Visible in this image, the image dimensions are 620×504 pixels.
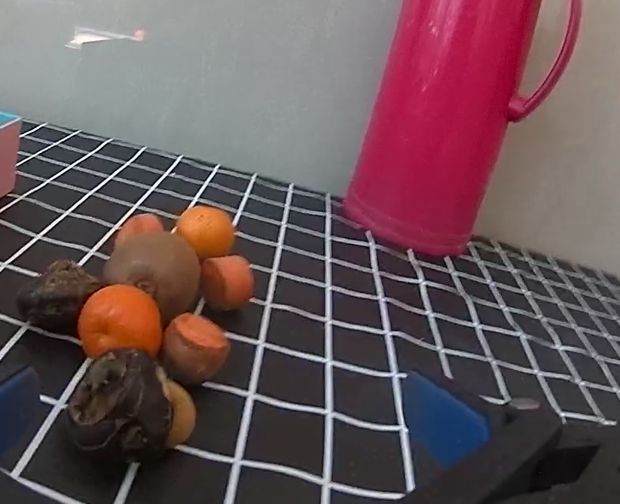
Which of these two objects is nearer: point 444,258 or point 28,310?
point 28,310

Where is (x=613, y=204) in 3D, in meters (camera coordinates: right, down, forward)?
(0.382, -0.055, 0.626)

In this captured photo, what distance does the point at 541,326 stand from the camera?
17.28 inches

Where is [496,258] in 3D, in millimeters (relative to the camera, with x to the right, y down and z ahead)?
(196, 8, 565)

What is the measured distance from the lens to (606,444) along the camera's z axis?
7.6 cm

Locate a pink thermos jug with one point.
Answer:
(451,58)

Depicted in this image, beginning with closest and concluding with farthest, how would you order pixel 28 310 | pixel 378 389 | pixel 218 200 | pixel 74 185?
pixel 28 310 → pixel 378 389 → pixel 74 185 → pixel 218 200

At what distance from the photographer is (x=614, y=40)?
55.5cm

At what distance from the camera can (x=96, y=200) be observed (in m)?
0.414

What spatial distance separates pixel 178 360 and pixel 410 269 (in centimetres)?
27.2

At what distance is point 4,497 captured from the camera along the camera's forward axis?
0.057 meters

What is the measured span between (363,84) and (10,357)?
1.527 ft

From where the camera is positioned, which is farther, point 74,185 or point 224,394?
point 74,185

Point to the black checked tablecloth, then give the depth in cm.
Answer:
(500,349), 38.1 cm

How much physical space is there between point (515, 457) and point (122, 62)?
1.968ft

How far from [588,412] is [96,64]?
0.582 metres

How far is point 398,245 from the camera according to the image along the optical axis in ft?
1.685

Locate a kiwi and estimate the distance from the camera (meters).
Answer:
(154, 272), 0.268 meters

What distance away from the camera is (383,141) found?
515mm

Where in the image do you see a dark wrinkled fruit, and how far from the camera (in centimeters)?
[120, 407], 18.1 centimeters

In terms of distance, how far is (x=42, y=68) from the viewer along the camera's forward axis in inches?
22.50
